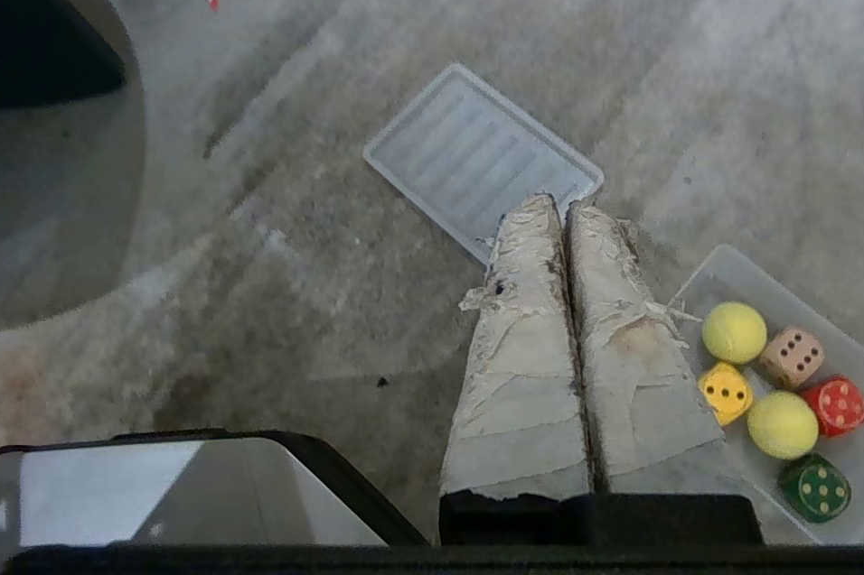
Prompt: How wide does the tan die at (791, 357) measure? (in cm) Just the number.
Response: 5.0

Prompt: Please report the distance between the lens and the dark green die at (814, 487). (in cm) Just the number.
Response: 54.9

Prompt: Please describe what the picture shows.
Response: A gripper with two worn, tape-wrapped fingers is positioned above a stained grey surface, with an empty translucent tray near its tips and a container of yellow balls and colored dice to the right.

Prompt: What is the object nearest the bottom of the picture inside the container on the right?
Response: A dark green die

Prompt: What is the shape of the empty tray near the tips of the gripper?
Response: The empty tray is rectangular with rounded corners.

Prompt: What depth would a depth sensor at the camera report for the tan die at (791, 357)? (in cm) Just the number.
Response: 58.7

